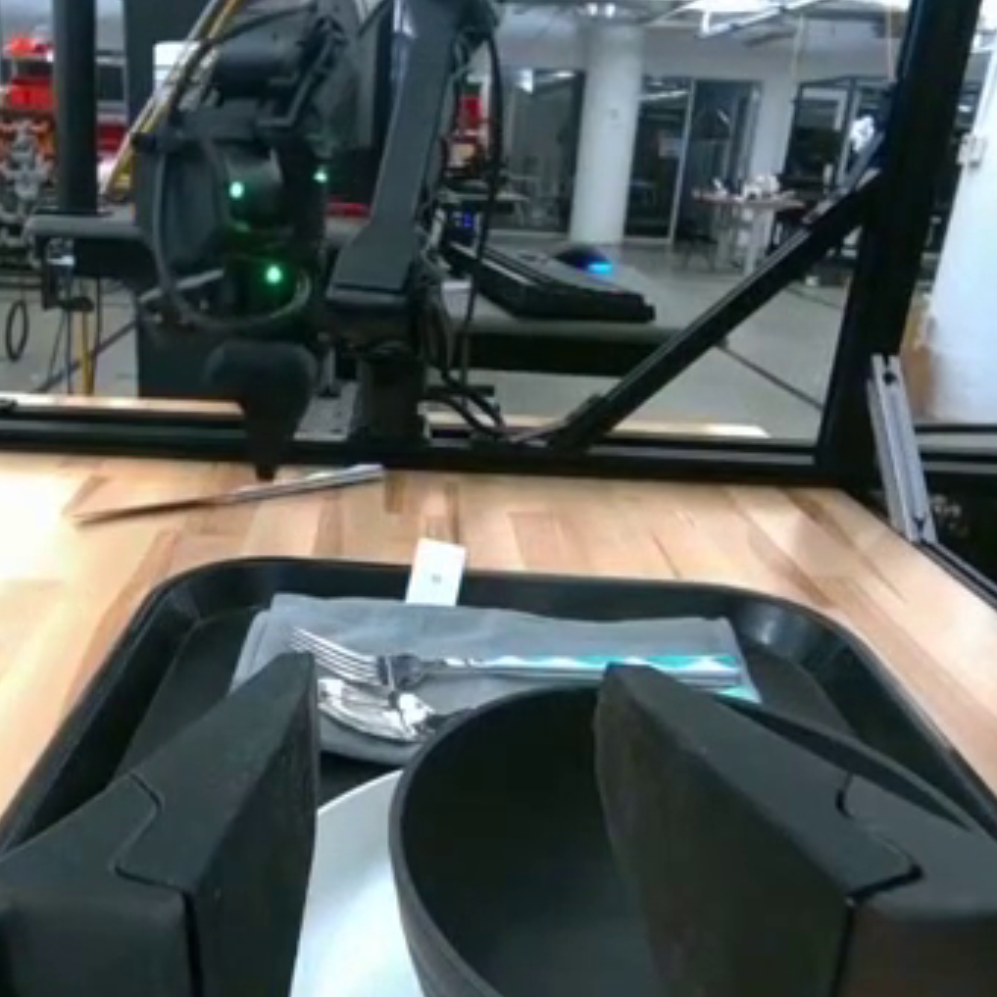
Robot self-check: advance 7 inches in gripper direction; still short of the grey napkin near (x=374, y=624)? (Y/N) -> Y.
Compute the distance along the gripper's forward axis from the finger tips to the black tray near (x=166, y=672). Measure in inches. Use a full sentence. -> Along where the gripper points, the separation between its tips and the black tray near (x=166, y=672) is 12.9 inches.
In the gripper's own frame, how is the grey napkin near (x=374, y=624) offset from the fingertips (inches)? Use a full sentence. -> Measured from the fingertips in the end effector's frame, the grey napkin near (x=374, y=624) lies 0.4 inches to the left, 6.1 inches down and 13.5 inches forward.
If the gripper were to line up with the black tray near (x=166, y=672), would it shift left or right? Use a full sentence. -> With respect to the fingers, the black tray near (x=166, y=672) is located on the left.
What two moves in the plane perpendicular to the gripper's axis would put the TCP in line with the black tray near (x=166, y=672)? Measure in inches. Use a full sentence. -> The alignment correction needed for the black tray near (x=166, y=672) in the end effector's frame is 4.5 inches to the left and 6.8 inches down.
